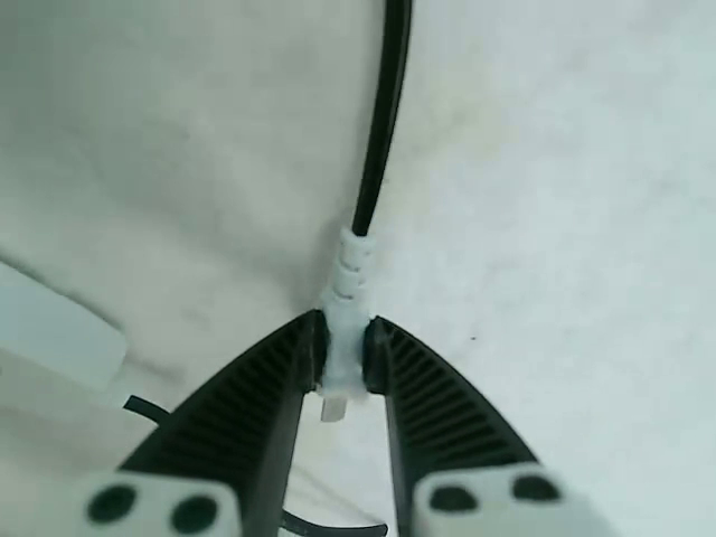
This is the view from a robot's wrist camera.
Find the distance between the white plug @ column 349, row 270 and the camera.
Roughly 11.8 cm

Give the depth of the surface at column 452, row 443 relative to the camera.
Roughly 8.9 cm

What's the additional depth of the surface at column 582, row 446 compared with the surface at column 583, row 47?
Roughly 8.0 cm

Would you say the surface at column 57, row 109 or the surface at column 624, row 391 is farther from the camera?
The surface at column 624, row 391

